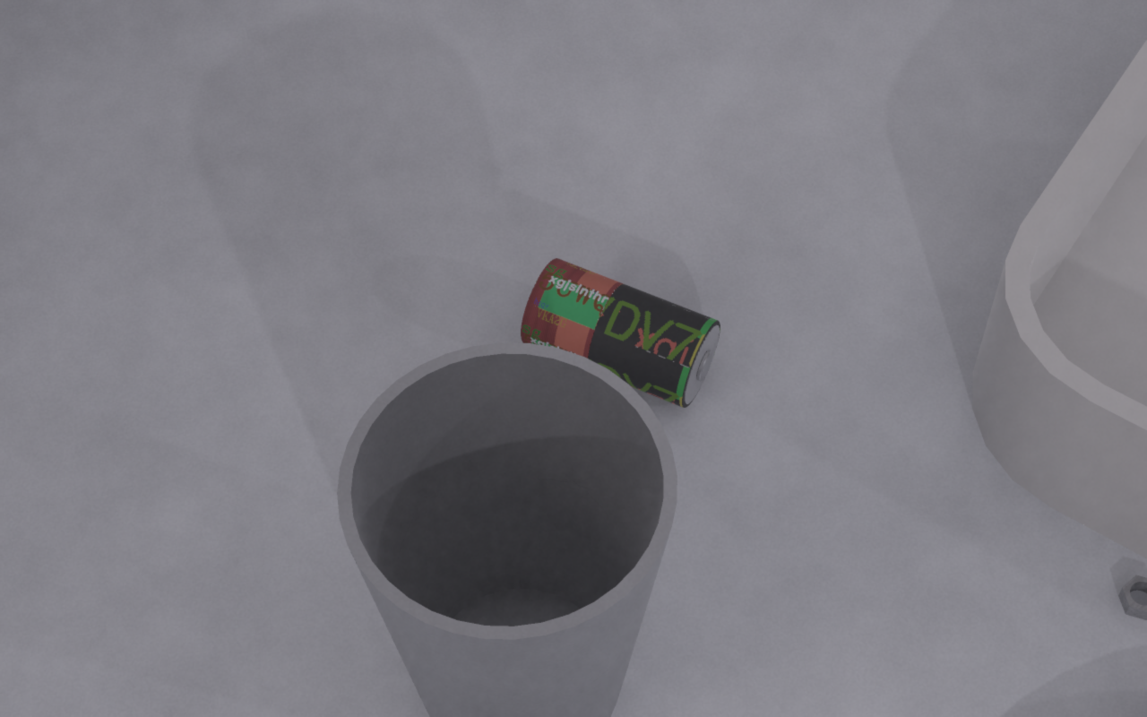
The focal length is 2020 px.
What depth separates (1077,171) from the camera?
54.3 centimetres

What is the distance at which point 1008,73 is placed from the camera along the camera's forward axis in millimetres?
633

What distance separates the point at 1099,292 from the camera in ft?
1.91

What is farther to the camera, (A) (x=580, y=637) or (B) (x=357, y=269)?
(B) (x=357, y=269)

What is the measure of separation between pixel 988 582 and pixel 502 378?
0.510 ft

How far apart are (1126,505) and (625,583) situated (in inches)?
6.60

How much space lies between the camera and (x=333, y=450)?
0.56 m

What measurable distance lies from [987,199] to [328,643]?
23.7 cm

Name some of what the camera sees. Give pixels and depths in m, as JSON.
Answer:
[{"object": "cup", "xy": [510, 527], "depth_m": 0.510}]

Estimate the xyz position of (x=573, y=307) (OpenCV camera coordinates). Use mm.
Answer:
(0, -14, 555)

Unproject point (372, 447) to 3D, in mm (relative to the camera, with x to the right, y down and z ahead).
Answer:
(-45, 20, 451)

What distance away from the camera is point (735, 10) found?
2.126ft

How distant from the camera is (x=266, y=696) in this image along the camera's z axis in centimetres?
52.0

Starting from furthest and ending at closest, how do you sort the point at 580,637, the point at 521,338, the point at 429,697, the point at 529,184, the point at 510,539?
the point at 529,184
the point at 521,338
the point at 510,539
the point at 429,697
the point at 580,637

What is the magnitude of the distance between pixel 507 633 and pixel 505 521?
90mm

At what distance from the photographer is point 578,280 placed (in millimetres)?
559

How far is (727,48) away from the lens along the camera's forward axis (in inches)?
25.16

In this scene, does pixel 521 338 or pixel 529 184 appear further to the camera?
pixel 529 184
